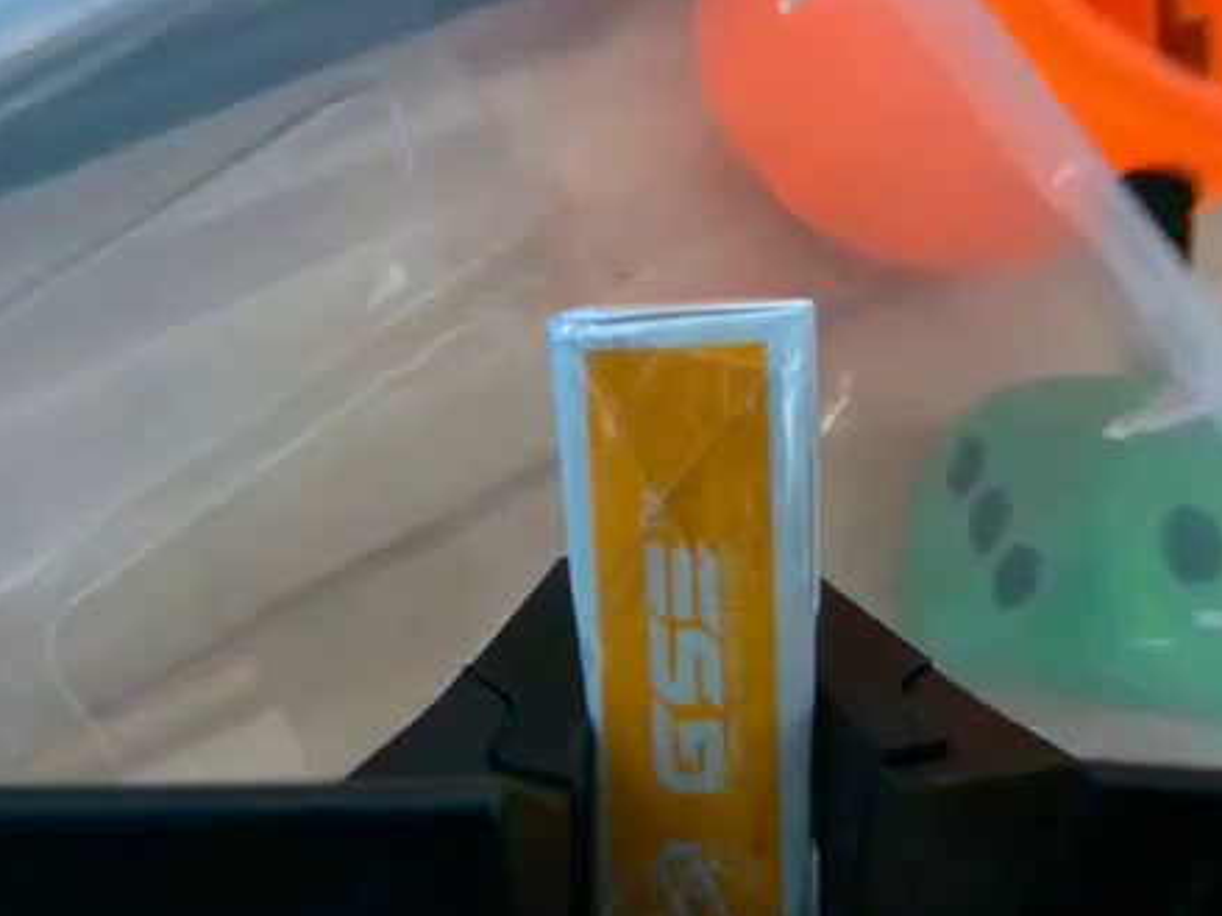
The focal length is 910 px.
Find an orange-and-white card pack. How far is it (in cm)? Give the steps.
Position in the image: (688, 430)
Edge pixels: (577, 618), (813, 611)
Size in pixels = sqrt((813 - 577)^2 + (618 - 611)^2) = 236 px
Actual size ≈ 1.8 cm
Depth = focal length * actual size / size in pixels = 910 * 1.8 / 236 = 6.9 cm
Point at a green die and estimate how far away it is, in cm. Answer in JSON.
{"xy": [1098, 549], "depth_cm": 20.3}
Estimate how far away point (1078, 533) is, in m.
0.212
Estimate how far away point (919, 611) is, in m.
0.273
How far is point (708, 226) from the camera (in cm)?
28.2
